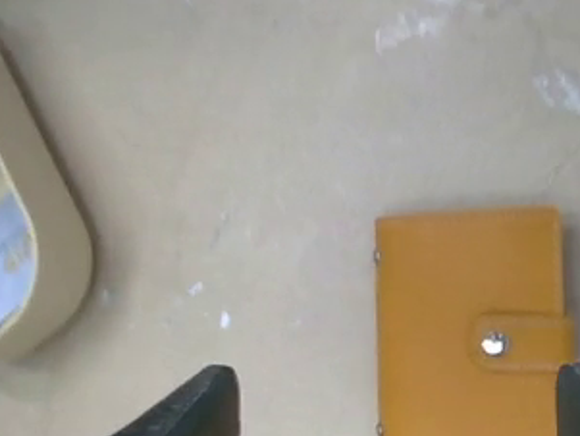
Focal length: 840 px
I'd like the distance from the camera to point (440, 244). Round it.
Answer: Maybe 33cm.
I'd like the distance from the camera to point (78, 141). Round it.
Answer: Maybe 45cm.
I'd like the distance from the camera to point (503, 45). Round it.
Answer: Maybe 34cm.
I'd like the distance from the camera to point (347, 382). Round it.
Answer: Maybe 36cm.
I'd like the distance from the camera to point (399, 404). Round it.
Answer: Maybe 33cm.
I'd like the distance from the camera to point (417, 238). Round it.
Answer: Maybe 33cm.
